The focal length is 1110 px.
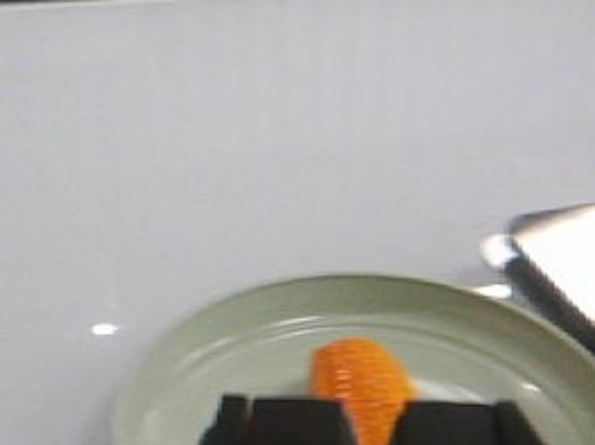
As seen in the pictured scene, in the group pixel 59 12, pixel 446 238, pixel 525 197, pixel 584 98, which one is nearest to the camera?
pixel 446 238

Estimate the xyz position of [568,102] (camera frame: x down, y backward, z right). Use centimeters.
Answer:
(-8.3, -75.5, 18.7)

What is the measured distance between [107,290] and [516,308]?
0.638ft

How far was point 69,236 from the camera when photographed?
57.8 centimetres

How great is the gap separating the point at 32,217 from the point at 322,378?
23.4 centimetres

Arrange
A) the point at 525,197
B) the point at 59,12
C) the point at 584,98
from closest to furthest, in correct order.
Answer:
the point at 525,197 → the point at 584,98 → the point at 59,12

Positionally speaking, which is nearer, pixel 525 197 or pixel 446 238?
pixel 446 238

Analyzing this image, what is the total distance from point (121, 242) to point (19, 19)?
0.333m

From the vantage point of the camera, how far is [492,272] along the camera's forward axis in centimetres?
55.8

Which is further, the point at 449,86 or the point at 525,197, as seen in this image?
the point at 449,86

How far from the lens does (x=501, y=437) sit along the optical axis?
10.6cm

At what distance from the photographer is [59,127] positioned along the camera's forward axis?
687 millimetres

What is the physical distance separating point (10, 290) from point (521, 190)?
28.9 cm

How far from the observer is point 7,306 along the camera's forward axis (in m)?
0.520

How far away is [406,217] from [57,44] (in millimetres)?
325

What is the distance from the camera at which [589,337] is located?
45.9 cm

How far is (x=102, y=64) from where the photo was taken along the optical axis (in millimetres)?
776

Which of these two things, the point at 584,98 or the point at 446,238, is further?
the point at 584,98

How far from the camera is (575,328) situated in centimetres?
46.7

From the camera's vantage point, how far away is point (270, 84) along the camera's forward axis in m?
0.758

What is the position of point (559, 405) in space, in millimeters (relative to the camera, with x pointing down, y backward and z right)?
(75, -450, 108)

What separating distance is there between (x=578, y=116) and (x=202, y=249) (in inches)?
11.80

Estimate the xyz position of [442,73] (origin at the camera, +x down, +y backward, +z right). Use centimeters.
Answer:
(-10.7, -78.8, 10.4)
